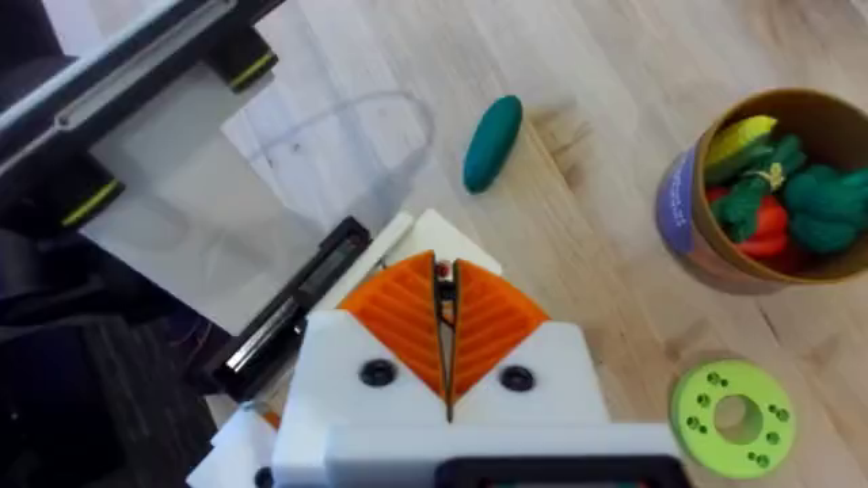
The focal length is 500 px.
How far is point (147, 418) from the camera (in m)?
1.198
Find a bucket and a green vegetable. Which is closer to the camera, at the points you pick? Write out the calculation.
Bucket: pixel (760, 191), depth ≈ 35.2 cm
Green vegetable: pixel (491, 141), depth ≈ 41.4 cm
Compare the depths: 35.2 < 41.4
Closer: bucket
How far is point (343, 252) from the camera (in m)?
0.243
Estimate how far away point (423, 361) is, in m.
0.139
